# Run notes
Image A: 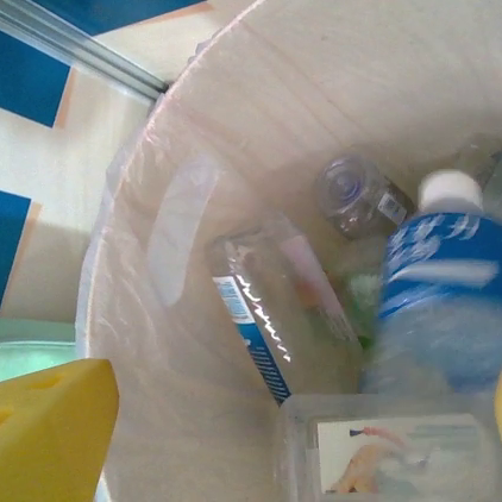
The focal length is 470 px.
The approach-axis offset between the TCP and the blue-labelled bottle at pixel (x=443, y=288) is 9.1 cm.
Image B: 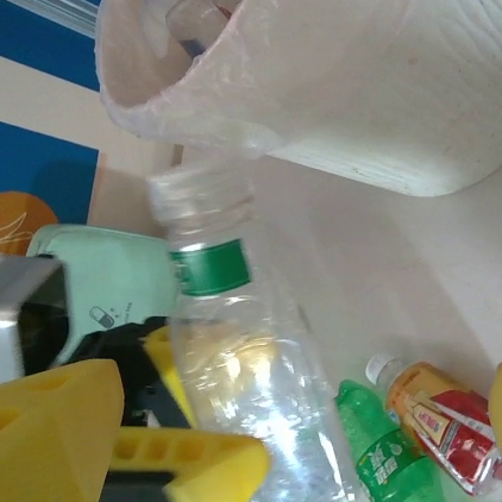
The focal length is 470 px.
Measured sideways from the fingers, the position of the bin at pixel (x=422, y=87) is 7.4 cm right.
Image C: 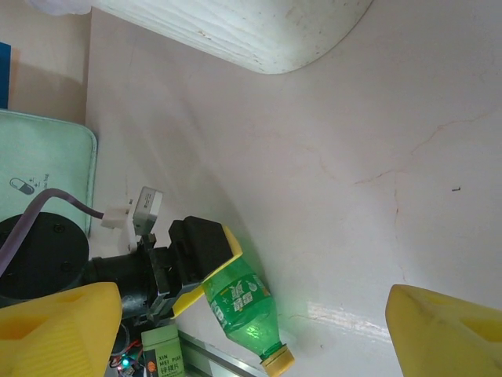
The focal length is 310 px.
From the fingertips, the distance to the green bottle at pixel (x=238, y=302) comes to 22.7 cm.
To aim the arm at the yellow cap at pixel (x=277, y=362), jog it 2.4 cm right and 20.2 cm down.
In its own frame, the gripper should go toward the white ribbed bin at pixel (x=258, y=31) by 0.4 cm right and 7.4 cm up.
